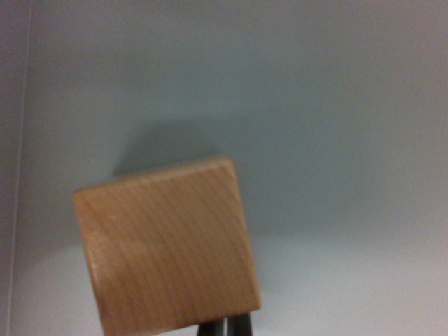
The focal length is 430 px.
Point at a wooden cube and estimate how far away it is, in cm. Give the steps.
Position in the image: (164, 232)
Edge pixels: (88, 267), (246, 231)
Span in pixels = √((246 − 88)² + (267 − 231)²) = 162 px
Physical span ≈ 4.4 cm
Distance from the camera = focal length × physical span / span in pixels = 430 × 4.4 / 162 = 11.7 cm
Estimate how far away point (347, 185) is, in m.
0.163
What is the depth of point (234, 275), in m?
0.118
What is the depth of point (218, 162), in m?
0.117
